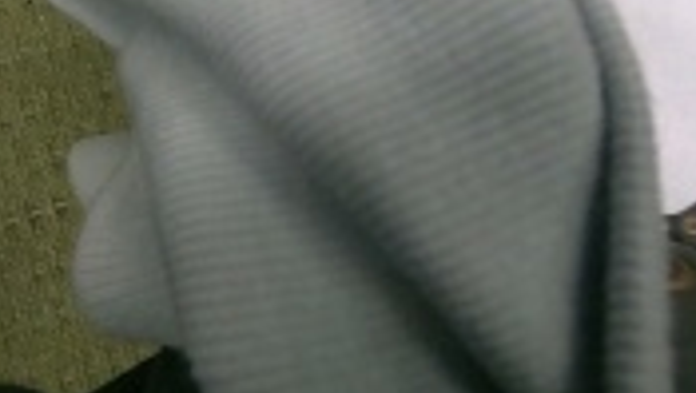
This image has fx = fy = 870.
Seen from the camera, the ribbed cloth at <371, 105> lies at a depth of 0.064m.
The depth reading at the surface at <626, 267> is 0.066m.
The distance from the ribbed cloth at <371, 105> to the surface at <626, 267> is 0.022m.
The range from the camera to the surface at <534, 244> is 0.065m.
